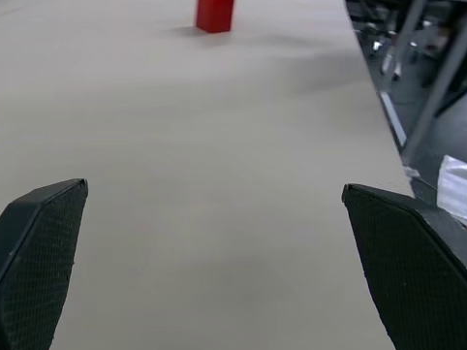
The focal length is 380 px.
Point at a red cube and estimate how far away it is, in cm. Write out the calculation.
Location: (215, 9)
Edges: (195, 8), (233, 12)
Size in the image = sqrt((233 - 195)**2 + (12 - 8)**2) = 38 px
Physical size ~ 4.2 cm
Distance = focal length * physical size / size in the image = 380 * 4.2 / 38 = 42.0 cm
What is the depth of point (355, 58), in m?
0.390
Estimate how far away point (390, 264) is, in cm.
7.8
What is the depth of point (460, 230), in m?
0.069
